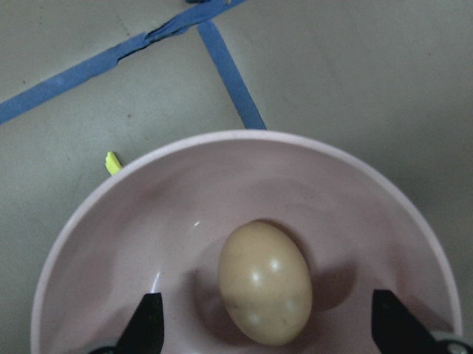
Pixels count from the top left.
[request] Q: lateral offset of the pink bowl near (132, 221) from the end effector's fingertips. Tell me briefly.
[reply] For the pink bowl near (132, 221): 0.060 meters to the left.
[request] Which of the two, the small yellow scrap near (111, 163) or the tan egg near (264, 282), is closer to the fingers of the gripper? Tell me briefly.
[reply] The tan egg — that one's closer.
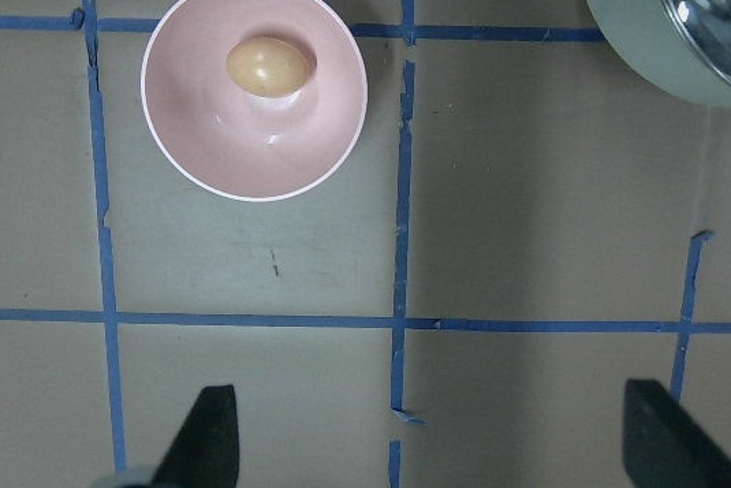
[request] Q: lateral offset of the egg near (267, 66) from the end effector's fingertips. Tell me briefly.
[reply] For the egg near (267, 66): 0.090 meters to the left.
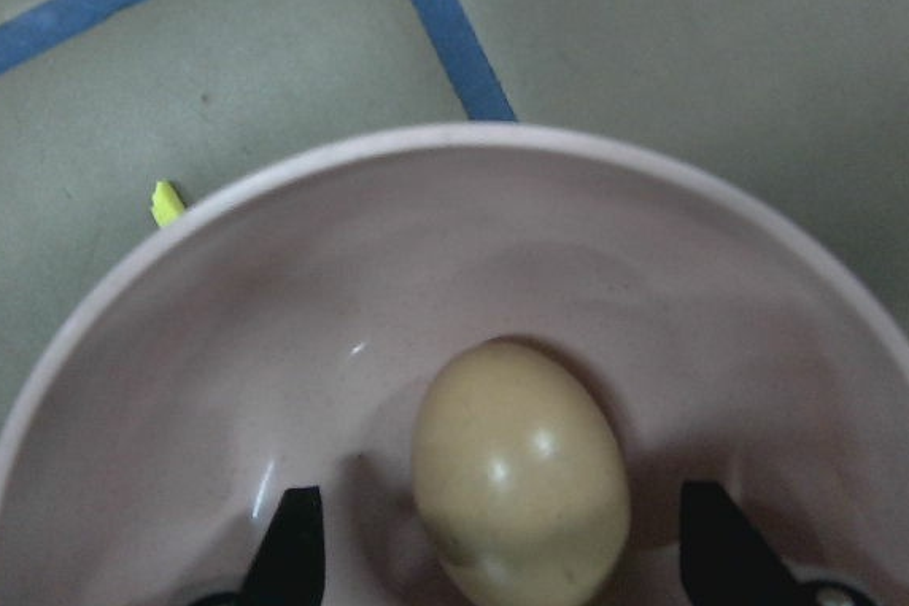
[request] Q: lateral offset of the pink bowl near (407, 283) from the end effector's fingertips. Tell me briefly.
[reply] For the pink bowl near (407, 283): 0.020 meters to the left.
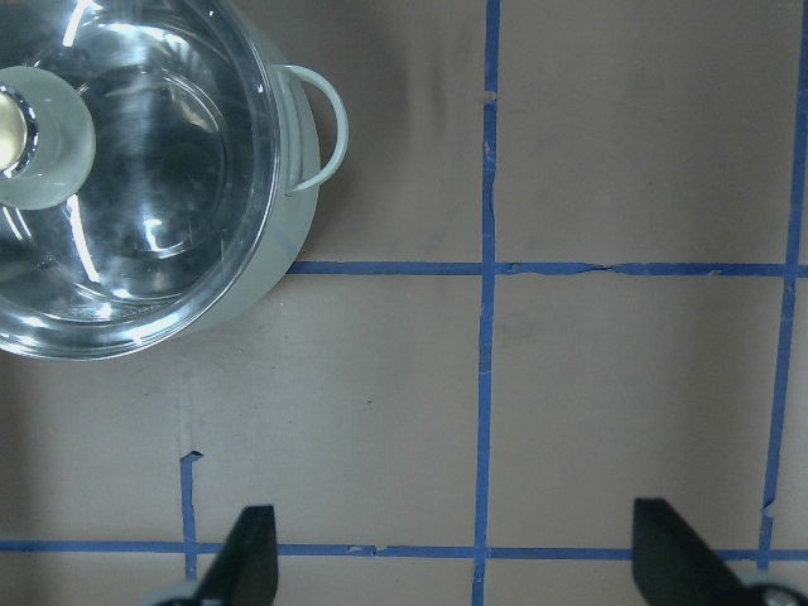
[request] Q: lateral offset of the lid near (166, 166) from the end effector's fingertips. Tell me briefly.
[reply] For the lid near (166, 166): 0.182 meters to the left.
